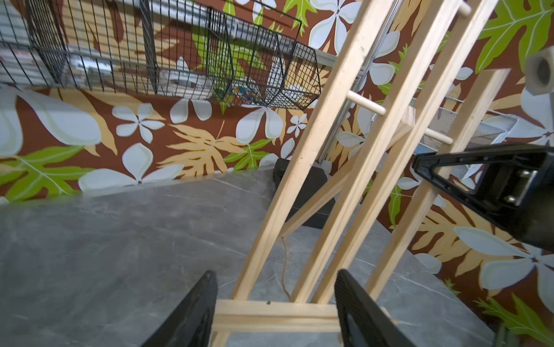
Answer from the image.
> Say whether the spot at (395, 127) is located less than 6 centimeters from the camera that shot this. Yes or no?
no
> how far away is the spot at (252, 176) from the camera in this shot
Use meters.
0.683
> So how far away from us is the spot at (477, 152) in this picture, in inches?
6.5
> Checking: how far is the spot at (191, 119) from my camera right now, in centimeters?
51.3
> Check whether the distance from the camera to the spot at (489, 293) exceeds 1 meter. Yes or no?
no
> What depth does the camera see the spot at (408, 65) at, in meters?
0.143
